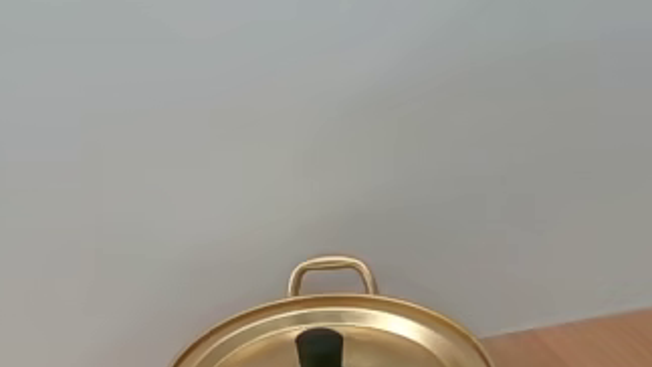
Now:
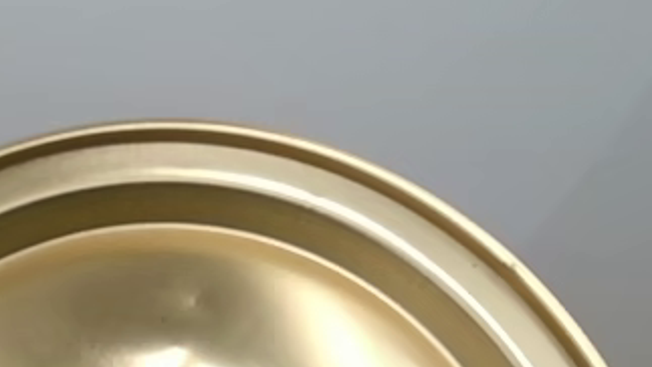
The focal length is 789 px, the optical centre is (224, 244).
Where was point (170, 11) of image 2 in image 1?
out of view
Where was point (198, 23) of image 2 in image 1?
out of view
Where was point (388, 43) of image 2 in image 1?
out of view
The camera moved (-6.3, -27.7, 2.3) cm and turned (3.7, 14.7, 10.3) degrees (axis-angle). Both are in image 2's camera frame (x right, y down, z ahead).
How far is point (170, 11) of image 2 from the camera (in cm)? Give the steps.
Same point in image 1: out of view, so can't triangulate
Depth ~ 32.3 cm
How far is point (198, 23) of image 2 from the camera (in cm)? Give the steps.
Same point in image 1: out of view, so can't triangulate
Depth ~ 32.9 cm
